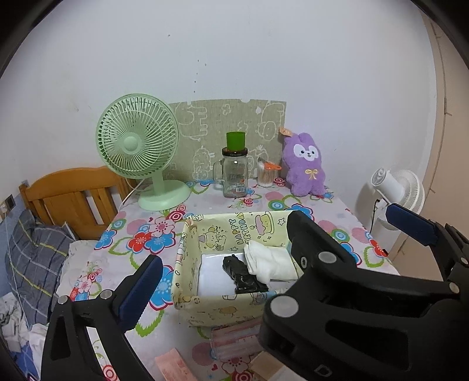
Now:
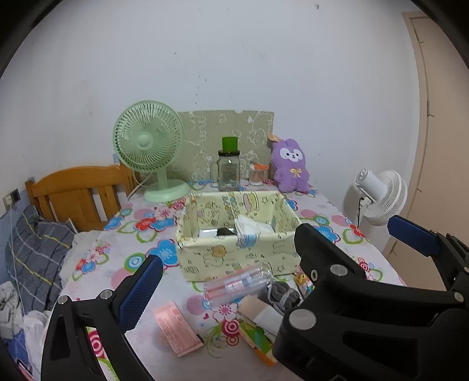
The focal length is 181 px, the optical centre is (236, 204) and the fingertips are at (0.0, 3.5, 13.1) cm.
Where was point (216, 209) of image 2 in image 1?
[221, 233]
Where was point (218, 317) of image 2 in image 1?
[228, 369]
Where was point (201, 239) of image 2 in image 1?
[206, 298]
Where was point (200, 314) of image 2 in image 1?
[208, 365]
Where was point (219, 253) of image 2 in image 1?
[228, 311]
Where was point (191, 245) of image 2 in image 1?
[193, 307]
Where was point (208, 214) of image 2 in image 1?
[212, 239]
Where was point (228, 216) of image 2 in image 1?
[236, 240]
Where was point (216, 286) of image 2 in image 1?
[225, 338]
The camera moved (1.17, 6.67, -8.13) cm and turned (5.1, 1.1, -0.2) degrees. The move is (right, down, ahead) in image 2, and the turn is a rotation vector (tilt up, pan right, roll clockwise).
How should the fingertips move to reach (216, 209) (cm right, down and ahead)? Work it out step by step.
Same point in image 1: (221, 233)
Lens distortion: small
With the camera's turn undone = (221, 233) rotated by (-5.1, -1.1, 0.2) degrees = (217, 250)
Parallax in y = 250 − 209 = 41 px
Pixels from centre = 250 − 204 = 46 px
Depth = (focal length × move down − pixels from centre × move ahead) / parallax = (181 × 6.67 − 46 × (-8.13)) / 41 = (1207.27 − (-373.98)) / 41 = 1581.25 / 41 = 38.6 cm
Right of the camera ≈ -4.4 cm
Down from the camera ≈ 0.9 cm
Offset = (right, down, depth) − fingertips = (-4.4, 0.9, 38.6) − (0.0, 3.5, 13.1) = (-4.4, -2.6, 25.5) cm
Between the fingers? no
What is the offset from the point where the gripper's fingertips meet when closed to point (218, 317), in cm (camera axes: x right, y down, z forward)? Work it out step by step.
Same point in image 1: (228, 369)
Lens distortion: too large to triangulate
Estimated depth ≈ 22.6 cm
Right of the camera ≈ -2.7 cm
Down from the camera ≈ 16.5 cm
Offset = (right, down, depth) − fingertips = (-2.7, 16.5, 22.6) − (0.0, 3.5, 13.1) = (-2.7, 13.0, 9.5) cm
Between the fingers? no
